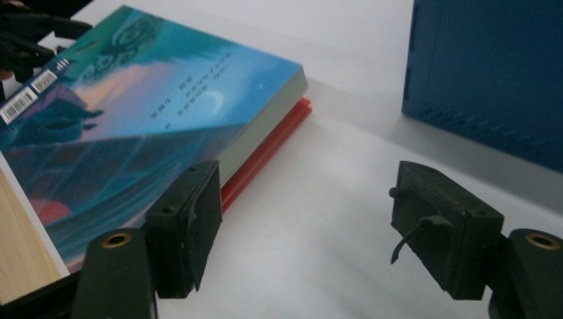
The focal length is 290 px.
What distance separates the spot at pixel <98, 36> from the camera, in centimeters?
approximately 27.0 centimeters
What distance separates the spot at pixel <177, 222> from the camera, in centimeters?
approximately 6.7 centimeters
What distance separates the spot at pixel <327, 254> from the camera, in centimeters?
approximately 16.1 centimeters
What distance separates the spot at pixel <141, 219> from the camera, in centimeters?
approximately 14.6 centimeters
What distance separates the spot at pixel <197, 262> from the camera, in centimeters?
approximately 7.7 centimeters
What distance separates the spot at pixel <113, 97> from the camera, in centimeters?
approximately 21.2 centimeters
